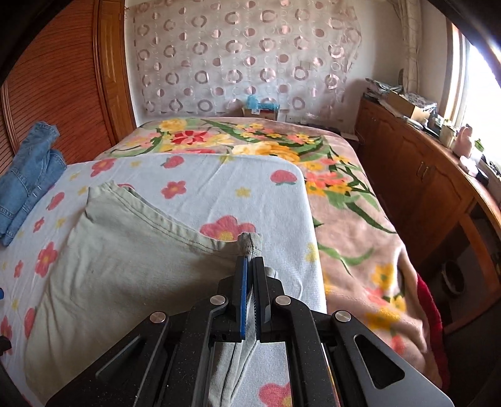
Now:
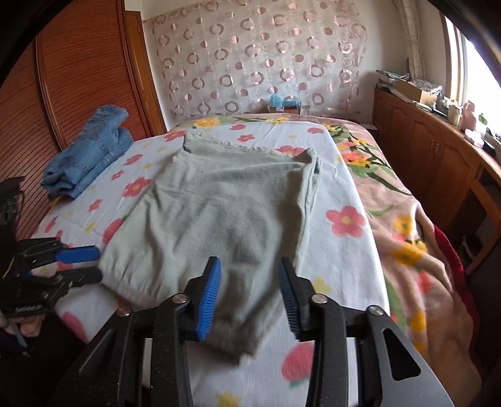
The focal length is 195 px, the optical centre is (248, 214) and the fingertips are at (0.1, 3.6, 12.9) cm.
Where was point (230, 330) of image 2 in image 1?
out of view
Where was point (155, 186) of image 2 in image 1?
[52, 284]
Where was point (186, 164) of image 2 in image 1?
[80, 251]
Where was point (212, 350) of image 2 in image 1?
out of view
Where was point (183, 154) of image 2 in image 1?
[83, 226]
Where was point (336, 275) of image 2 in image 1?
out of view
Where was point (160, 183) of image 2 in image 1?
[53, 282]
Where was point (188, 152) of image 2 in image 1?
[90, 221]
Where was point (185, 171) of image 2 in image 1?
[76, 267]
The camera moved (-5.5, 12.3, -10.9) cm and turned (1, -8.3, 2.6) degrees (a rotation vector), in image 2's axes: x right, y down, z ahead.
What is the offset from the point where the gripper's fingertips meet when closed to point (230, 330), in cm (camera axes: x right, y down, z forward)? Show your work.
Match in image 1: out of view, so can't triangulate
Depth by eye: about 12.1 cm
Right of the camera: about -1.3 cm
Down from the camera: about 8.3 cm
From the fingertips = (right, down, depth) - fingertips = (-1.3, 8.3, 12.1) - (0.1, 3.6, 12.9) = (-1.4, 4.7, -0.8) cm
Between the fingers? no
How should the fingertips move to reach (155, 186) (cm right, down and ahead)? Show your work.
Match in image 1: (52, 284)
Lens distortion: too large to triangulate
Depth by eye: about 25.6 cm
Right of the camera: about -13.4 cm
Down from the camera: about -4.0 cm
From the fingertips = (right, down, depth) - fingertips = (-13.4, -4.0, 25.6) - (0.1, 3.6, 12.9) = (-13.5, -7.6, 12.7) cm
Between the fingers? no
